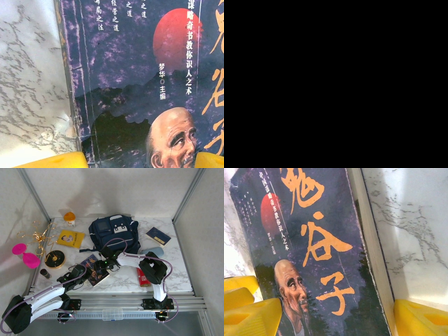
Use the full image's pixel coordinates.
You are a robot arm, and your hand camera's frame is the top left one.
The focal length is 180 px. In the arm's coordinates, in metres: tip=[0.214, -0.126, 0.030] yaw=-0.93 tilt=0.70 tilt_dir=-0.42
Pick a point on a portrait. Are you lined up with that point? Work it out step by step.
Portrait: at (174, 141)
Spot straight below the gripper: (126, 151)
Error right in the image: about 0.034 m
Error up in the image: about -0.001 m
Image right, in the arm's axes = (cos(yaw), sin(yaw)) = (cos(-0.93), sin(-0.93)) = (0.598, -0.802)
Image up, in the arm's axes = (-sin(yaw), cos(yaw)) = (0.802, 0.598)
Move = error right * image right + error up * image up = 0.034 * (0.598, -0.802) + (-0.001) * (0.802, 0.598) = (0.020, -0.028) m
New position = tip + move = (0.214, -0.126) + (0.020, -0.028) = (0.234, -0.154) m
Distance to move = sqrt(0.020^2 + (-0.028)^2) = 0.034 m
Lined up (within 0.02 m)? 0.034 >= 0.02, so no
